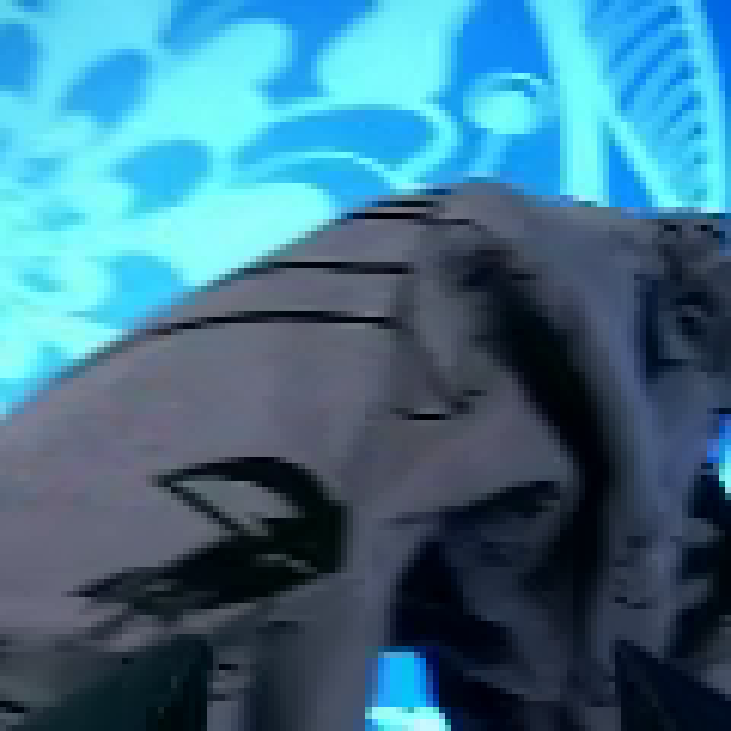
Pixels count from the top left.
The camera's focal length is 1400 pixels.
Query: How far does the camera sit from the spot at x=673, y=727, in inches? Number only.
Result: 6.5
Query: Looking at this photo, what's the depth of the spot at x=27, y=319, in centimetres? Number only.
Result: 69.6
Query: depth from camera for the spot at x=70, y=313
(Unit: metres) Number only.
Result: 0.695
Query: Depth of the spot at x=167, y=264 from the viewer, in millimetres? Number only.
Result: 698
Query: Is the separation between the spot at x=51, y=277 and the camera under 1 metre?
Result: Yes.
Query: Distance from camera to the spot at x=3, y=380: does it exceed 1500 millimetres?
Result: No.
